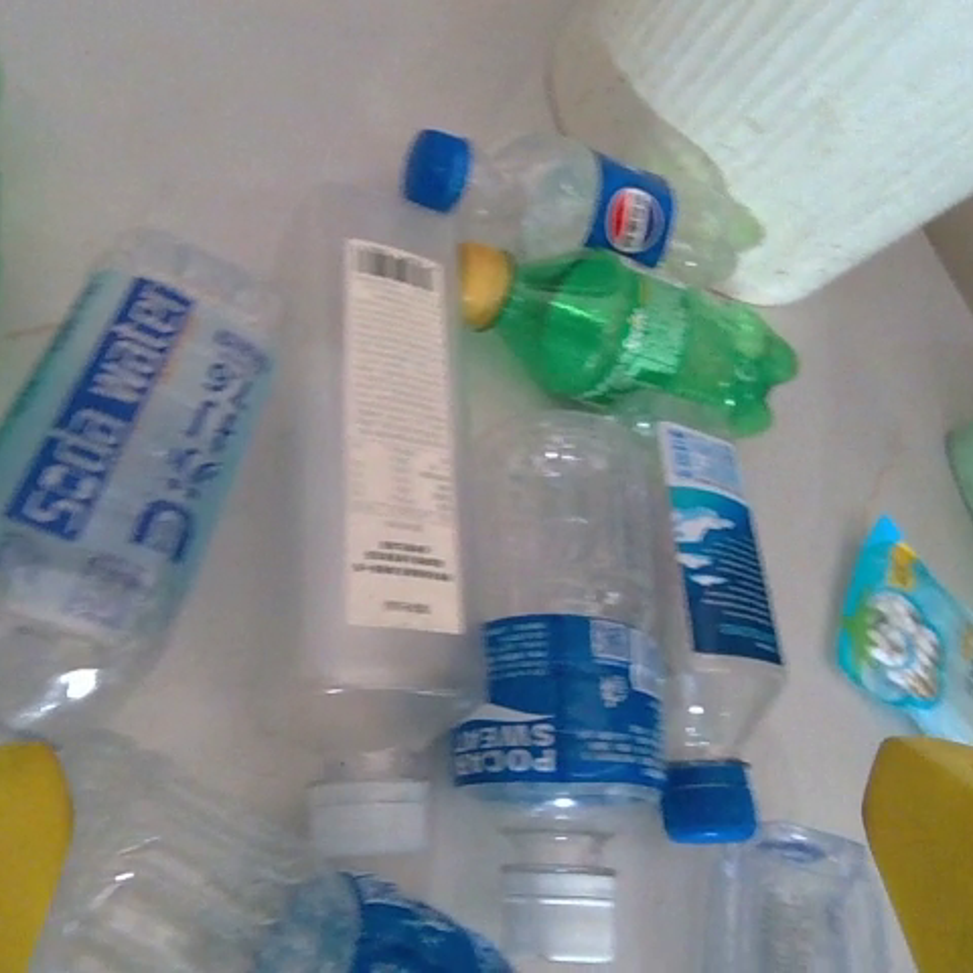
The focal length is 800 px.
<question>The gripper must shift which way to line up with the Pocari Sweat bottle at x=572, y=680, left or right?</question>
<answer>right</answer>
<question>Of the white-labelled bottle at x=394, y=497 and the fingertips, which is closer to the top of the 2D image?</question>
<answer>the white-labelled bottle at x=394, y=497</answer>
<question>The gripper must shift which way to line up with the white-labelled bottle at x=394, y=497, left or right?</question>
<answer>left</answer>
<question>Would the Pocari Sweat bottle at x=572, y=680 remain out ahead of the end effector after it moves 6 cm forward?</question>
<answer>yep</answer>
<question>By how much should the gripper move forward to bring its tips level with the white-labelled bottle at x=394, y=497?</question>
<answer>around 12.6 cm</answer>
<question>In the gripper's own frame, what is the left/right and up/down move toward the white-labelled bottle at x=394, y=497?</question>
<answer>left by 1.8 cm, then down by 2.6 cm</answer>
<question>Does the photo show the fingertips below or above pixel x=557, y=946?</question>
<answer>above</answer>
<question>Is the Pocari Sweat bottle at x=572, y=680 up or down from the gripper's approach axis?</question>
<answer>down</answer>
